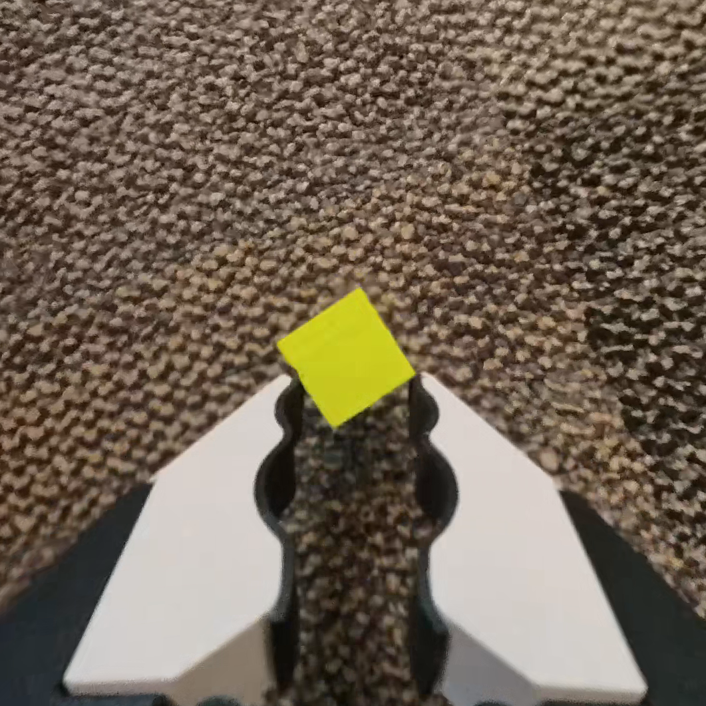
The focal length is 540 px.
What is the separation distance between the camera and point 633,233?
184 mm

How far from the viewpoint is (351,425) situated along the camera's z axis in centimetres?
18.2

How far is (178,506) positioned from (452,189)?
15.2cm

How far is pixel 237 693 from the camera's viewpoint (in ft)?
0.212

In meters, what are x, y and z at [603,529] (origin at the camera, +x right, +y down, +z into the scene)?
(0.040, 0.029, 0.081)

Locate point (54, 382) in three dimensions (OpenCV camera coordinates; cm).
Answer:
(-11.2, 1.3, 20.3)

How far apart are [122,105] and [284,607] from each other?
22.0 centimetres

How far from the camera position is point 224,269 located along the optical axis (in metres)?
0.204

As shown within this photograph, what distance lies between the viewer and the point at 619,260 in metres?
0.183

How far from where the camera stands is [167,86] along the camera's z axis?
0.226m

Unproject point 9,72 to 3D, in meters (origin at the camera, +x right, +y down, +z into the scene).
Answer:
(-0.140, -0.112, 0.240)

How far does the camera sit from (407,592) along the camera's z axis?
0.541 ft

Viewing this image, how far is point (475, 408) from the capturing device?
0.177m

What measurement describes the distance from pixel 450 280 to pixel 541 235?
34mm

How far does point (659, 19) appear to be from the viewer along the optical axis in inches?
7.93
